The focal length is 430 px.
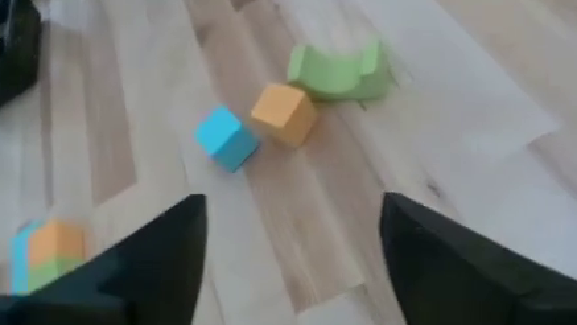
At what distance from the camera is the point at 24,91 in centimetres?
46.8

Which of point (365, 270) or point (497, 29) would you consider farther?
point (497, 29)

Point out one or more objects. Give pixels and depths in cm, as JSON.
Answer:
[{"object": "orange cube", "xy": [281, 112], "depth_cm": 27.4}, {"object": "curved green block", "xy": [339, 68], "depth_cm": 29.2}, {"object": "blue cube", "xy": [225, 138], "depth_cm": 28.5}]

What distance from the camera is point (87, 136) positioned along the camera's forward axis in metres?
0.389

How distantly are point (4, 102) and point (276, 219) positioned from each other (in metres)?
0.390

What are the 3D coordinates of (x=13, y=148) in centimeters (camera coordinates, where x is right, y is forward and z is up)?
(-29.1, 42.8, 1.4)

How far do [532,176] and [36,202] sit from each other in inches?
15.28

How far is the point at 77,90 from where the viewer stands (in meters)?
0.428

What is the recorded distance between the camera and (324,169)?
0.281 meters

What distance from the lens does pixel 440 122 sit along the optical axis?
265mm

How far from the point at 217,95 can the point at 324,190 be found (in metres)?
0.130

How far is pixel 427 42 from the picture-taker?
29.3 centimetres

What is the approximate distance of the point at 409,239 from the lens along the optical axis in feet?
0.297

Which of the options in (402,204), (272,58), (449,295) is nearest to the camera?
(449,295)

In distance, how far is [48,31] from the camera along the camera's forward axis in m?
0.512

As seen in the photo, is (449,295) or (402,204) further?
(402,204)

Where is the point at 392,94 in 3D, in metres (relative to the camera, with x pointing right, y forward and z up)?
(0.068, 0.285, 0.045)
